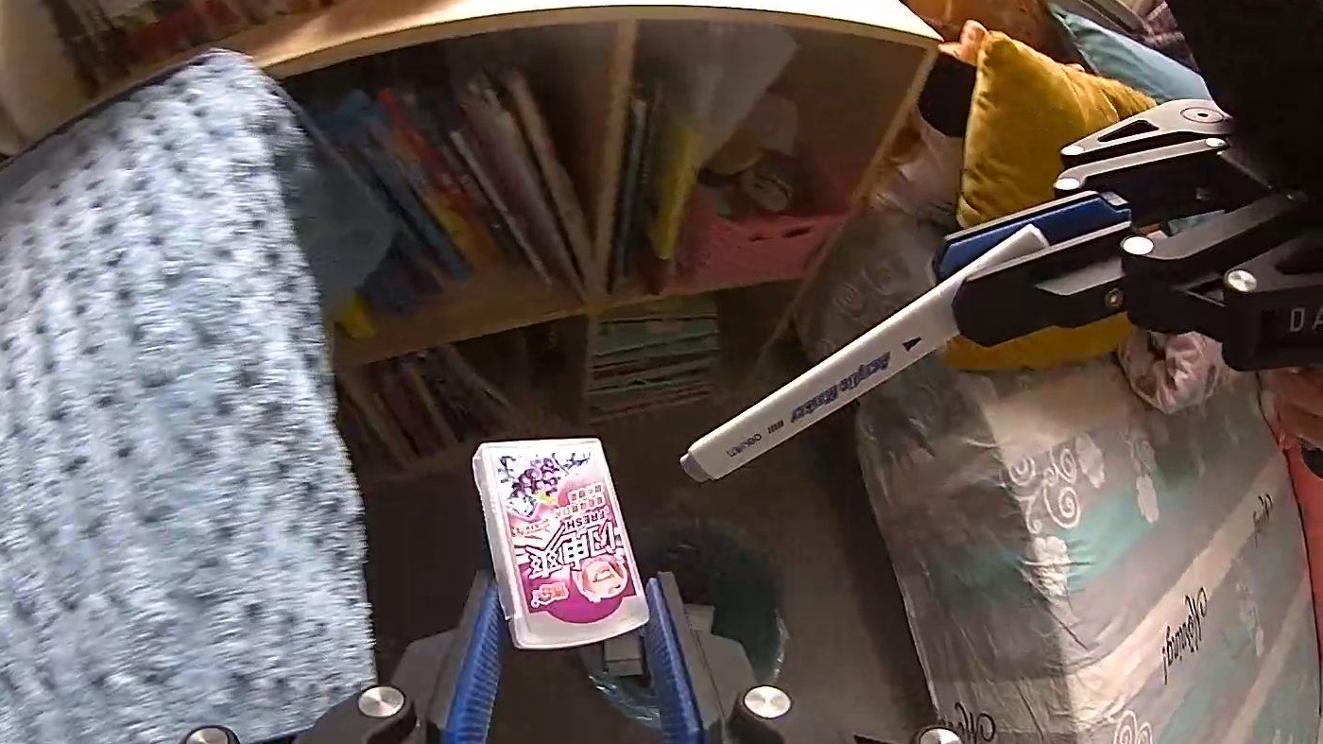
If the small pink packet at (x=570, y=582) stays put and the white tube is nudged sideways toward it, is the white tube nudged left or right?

Left

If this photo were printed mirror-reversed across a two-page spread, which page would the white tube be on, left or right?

Left

